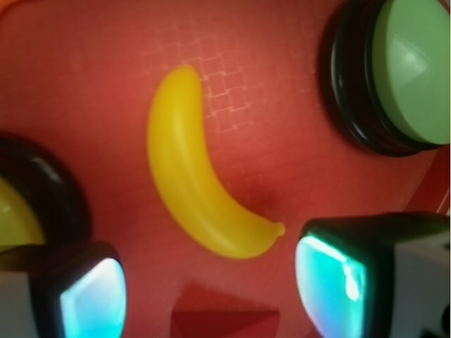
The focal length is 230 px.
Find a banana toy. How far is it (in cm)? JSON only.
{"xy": [196, 174], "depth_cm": 9.1}
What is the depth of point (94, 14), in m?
0.097
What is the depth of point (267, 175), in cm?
12.1
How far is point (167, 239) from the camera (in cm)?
12.1
